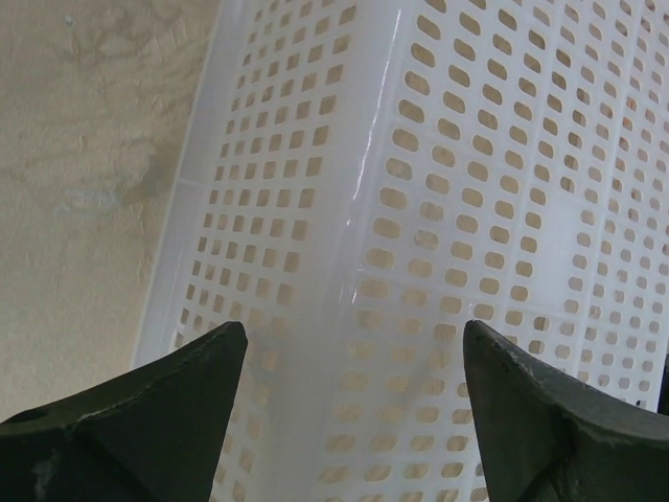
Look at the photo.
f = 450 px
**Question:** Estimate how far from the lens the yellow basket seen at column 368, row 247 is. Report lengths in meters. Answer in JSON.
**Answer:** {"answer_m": null}

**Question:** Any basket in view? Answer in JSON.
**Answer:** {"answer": true}

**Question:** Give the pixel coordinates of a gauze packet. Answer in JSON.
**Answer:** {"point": null}

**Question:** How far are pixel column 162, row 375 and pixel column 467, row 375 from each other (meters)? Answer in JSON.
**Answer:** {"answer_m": 0.088}

